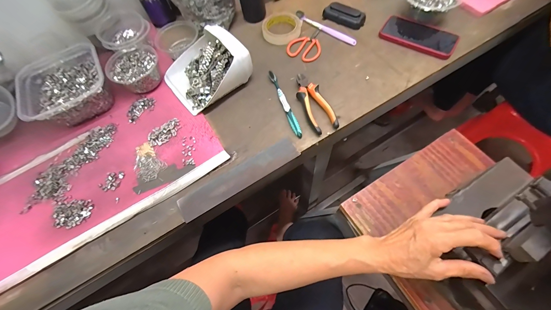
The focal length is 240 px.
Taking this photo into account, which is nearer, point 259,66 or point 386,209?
point 386,209

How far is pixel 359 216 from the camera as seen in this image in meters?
0.44

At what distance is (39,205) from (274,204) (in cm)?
71.8

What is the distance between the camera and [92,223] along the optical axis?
43.3 cm

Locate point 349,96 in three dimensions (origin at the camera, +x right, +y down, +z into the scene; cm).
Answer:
(16.1, -12.7, 51.3)

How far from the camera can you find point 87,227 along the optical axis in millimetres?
430

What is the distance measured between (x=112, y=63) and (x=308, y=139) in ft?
1.54

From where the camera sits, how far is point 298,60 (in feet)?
1.88

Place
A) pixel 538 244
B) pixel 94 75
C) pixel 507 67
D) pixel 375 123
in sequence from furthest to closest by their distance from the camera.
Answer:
pixel 375 123 > pixel 507 67 > pixel 94 75 > pixel 538 244

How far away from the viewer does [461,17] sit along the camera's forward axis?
57.7 centimetres

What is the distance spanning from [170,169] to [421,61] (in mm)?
594

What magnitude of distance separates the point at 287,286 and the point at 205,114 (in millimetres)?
377

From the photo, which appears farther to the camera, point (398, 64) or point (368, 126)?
point (368, 126)

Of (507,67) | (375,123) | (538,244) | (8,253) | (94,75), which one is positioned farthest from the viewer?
(375,123)

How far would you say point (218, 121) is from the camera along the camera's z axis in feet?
1.70

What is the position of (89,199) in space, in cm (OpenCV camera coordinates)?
(-35.5, 8.5, 45.0)

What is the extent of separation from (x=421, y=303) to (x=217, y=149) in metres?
0.44

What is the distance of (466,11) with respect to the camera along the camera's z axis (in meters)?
0.58

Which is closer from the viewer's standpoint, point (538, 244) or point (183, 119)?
point (538, 244)

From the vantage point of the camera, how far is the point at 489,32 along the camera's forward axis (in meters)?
0.55

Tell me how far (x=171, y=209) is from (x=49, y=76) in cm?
42.9

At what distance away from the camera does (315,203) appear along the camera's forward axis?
1.01 m

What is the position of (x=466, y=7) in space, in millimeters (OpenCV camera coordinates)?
(476, -367, 586)
